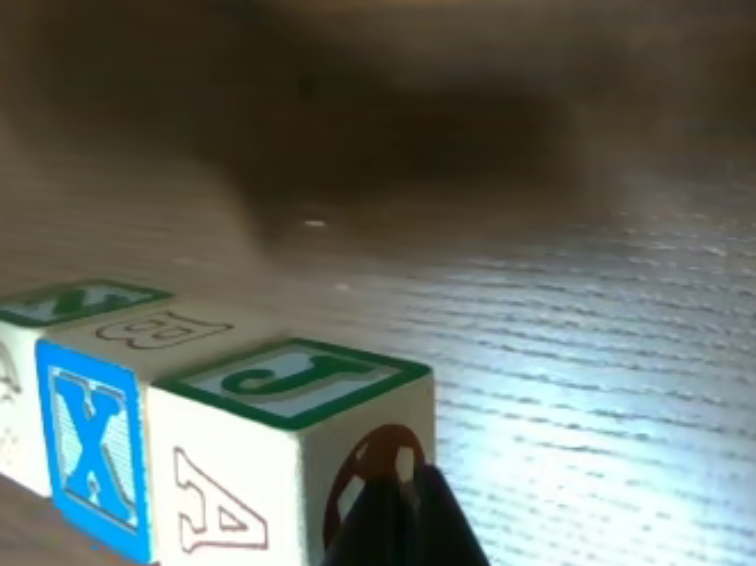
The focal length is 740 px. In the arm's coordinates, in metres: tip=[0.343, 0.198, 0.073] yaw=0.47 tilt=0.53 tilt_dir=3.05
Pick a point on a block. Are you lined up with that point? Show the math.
Block: pixel (231, 503)
Going straight down, the gripper lands at: (545, 365)
Gap right in the image ~ -0.018 m
Gap up in the image ~ 0.004 m
Image right, in the arm's axes = (cos(yaw), sin(yaw)) = (cos(0.47), sin(0.47)) = (0.892, 0.453)
Image up, in the arm's axes = (-sin(yaw), cos(yaw)) = (-0.453, 0.892)
Move = gap right * image right + gap up * image up = -0.018 * (0.892, 0.453) + 0.004 * (-0.453, 0.892) = (-0.018, -0.005) m
Target = tip + move = (0.343, 0.198) + (-0.018, -0.005) = (0.325, 0.193) m
Length of the move = sqrt((-0.018)**2 + (-0.005)**2) = 0.019 m
Lined up (within 0.02 m)? 0.019 < 0.02, so yes
